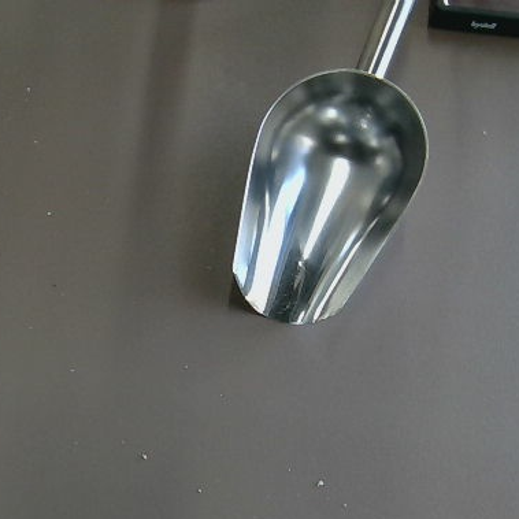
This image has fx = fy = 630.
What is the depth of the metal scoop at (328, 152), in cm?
36.2
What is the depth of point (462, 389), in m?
0.371
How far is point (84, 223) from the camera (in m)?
0.405
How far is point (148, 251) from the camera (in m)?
0.398
